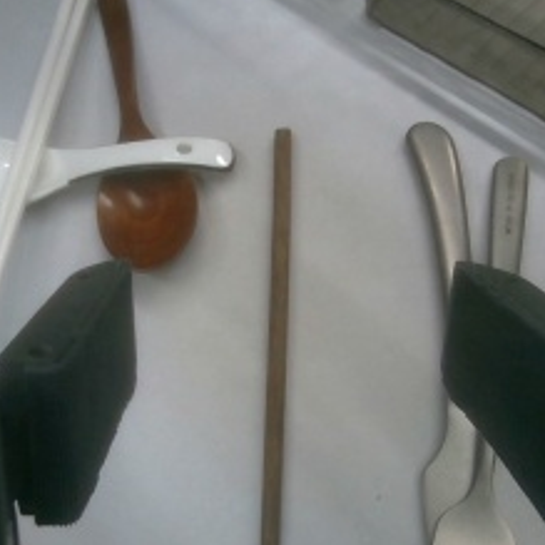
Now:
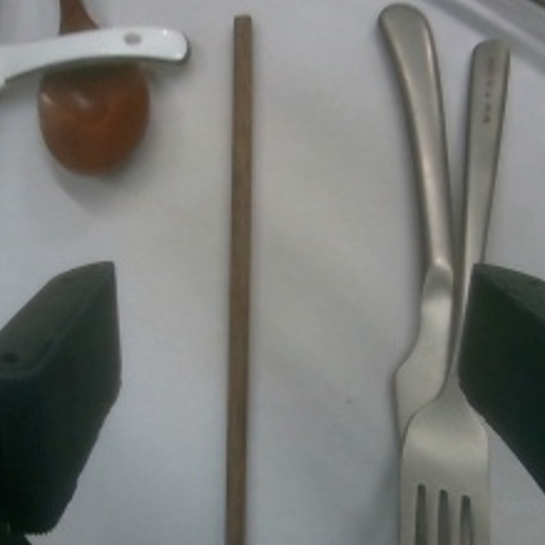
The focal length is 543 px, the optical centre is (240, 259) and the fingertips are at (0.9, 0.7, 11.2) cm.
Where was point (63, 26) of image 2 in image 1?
[122, 134]
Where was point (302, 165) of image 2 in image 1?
[336, 268]
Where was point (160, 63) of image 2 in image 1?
[208, 170]
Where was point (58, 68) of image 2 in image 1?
[116, 172]
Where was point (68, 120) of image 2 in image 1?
[123, 219]
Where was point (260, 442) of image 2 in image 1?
[292, 535]
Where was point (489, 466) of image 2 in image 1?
out of view
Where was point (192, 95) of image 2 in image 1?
[237, 201]
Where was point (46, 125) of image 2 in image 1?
[102, 223]
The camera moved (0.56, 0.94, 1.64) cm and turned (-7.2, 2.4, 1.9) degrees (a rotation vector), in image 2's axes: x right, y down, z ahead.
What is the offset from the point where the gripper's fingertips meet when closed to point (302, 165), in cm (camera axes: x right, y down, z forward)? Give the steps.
In image 1: (336, 268)
Lens distortion: small
Corrected for the turn = (336, 268) rotated by (7.2, -2.4, -1.9) degrees = (312, 197)
Disparity in y = 197 − 165 = 32 px
Pixels from centre = 197 − 259 = -62 px
Depth = (focal length × move down − pixels from centre × move ahead) / disparity = (543 × 0.94 − (-62) × 1.64) / 32 = (510.42 − (-101.68)) / 32 = 612.1 / 32 = 19.1 cm
Right of the camera = (x − centre x) × depth / focal length = (302 − 240) × 19.1 / 543 = 2.2 cm
Down from the camera = (y − centre y) × depth / focal length = (165 − 259) × 19.1 / 543 = -3.3 cm
Offset = (right, down, depth) − fingertips = (2.2, -3.3, 19.1) − (0.9, 0.7, 11.2) = (1.3, -4.0, 7.9) cm
Between the fingers? no
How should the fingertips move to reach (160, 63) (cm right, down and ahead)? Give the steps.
In image 1: (208, 170)
Lens distortion: small
Corrected for the turn = (208, 170) rotated by (7.2, -2.4, -1.9) degrees = (180, 99)
Disparity in y = 99 − 63 = 36 px
Pixels from centre = 99 − 259 = -160 px
Depth = (focal length × move down − pixels from centre × move ahead) / disparity = (543 × 0.94 − (-160) × 1.64) / 36 = (510.42 − (-262.4)) / 36 = 772.82 / 36 = 21.5 cm
Right of the camera = (x − centre x) × depth / focal length = (160 − 240) × 21.5 / 543 = -3.2 cm
Down from the camera = (y − centre y) × depth / focal length = (63 − 259) × 21.5 / 543 = -7.8 cm
Offset = (right, down, depth) − fingertips = (-3.2, -7.8, 21.5) − (0.9, 0.7, 11.2) = (-4.1, -8.5, 10.3) cm
Between the fingers? no
